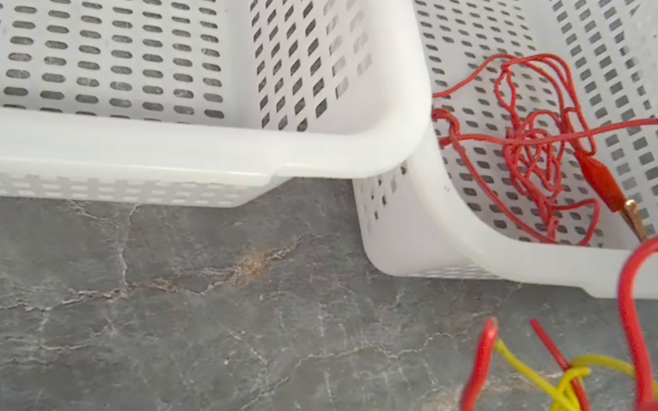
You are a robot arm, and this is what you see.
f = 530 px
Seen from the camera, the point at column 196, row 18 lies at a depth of 29.2 centimeters.
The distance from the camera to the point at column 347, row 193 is 29.9 centimeters.
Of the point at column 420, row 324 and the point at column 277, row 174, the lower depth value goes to the point at column 277, row 174.
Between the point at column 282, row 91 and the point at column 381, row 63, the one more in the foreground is the point at column 381, row 63.
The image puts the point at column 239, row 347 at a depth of 23.6 centimeters.
